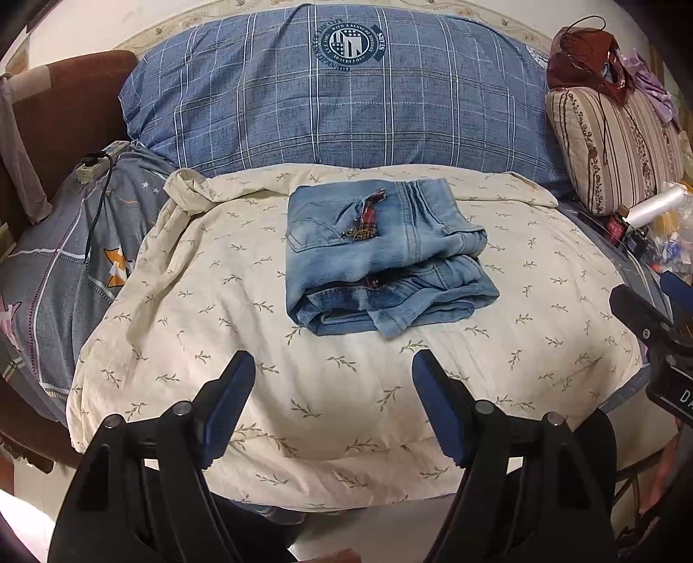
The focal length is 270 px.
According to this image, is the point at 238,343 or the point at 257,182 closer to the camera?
the point at 238,343

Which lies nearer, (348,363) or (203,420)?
(203,420)

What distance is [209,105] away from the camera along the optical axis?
0.436 metres

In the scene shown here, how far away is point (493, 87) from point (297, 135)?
53.1 centimetres

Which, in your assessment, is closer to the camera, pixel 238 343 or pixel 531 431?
pixel 531 431

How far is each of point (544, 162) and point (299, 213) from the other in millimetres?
727

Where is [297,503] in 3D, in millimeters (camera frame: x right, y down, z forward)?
(-32, 180, 164)

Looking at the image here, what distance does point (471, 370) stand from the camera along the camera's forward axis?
0.720ft

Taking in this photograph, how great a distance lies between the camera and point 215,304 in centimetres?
27.4

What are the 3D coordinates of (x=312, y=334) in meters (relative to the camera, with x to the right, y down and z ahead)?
(-0.023, 0.047, 0.252)

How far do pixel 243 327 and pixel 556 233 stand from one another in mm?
517

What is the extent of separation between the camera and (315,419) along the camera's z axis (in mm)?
198

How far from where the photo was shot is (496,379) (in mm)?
209

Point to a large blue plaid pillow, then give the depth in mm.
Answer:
(347,95), 479 mm

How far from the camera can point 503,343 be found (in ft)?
0.762

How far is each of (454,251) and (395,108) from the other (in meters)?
0.451

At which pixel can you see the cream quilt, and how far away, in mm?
[217,347], 234 mm

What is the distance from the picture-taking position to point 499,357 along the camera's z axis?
0.223 m

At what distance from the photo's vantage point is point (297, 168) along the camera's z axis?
486 mm

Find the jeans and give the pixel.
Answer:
(381, 256)
